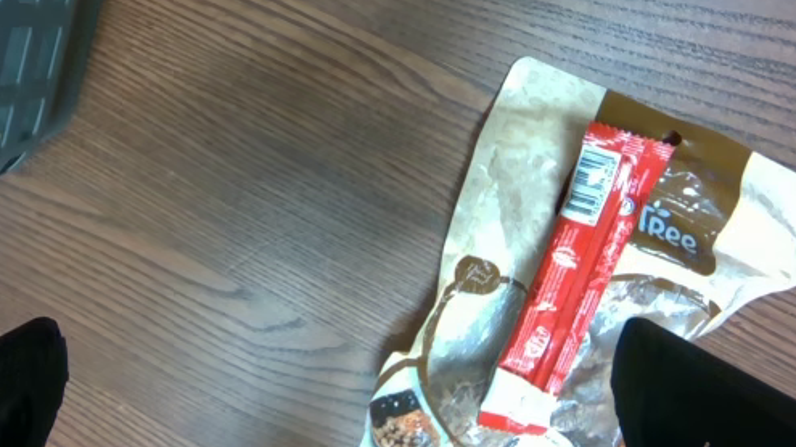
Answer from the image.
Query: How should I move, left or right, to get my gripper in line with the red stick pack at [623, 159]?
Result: right
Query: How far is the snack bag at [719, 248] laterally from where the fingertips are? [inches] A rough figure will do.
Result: right: 7 inches
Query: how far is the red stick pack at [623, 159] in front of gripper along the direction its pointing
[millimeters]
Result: 123 millimeters
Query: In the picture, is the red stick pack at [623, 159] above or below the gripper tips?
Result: above
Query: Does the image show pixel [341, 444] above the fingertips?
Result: no
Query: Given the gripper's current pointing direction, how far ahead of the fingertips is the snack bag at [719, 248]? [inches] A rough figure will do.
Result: 5 inches
